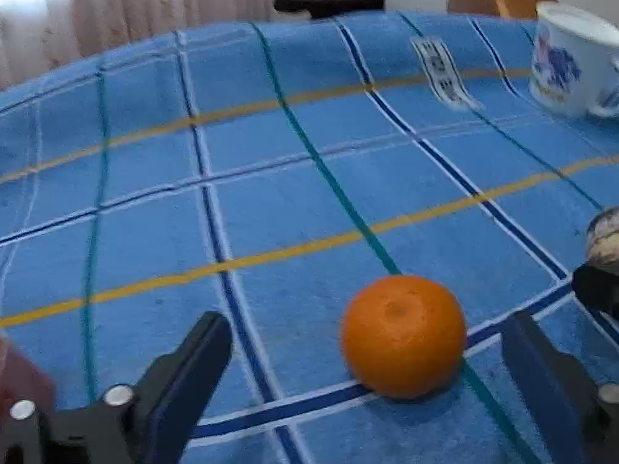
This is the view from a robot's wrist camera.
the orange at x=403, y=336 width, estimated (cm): 5
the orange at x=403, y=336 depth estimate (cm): 12
